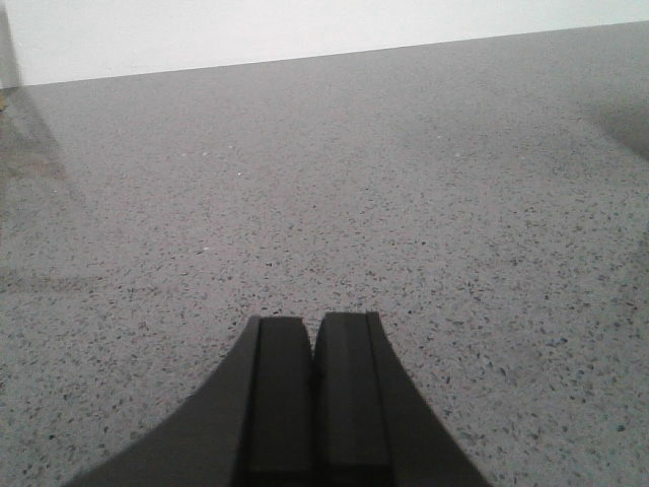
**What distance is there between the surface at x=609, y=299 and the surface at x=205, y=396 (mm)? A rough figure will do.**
Approximately 212 millimetres

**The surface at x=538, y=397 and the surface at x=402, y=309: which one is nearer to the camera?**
The surface at x=538, y=397

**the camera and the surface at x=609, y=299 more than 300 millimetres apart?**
Nope

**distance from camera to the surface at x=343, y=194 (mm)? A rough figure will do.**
Approximately 333 millimetres

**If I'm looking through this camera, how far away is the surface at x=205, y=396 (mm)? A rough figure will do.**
Approximately 81 millimetres

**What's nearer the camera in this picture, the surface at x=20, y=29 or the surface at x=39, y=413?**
The surface at x=39, y=413

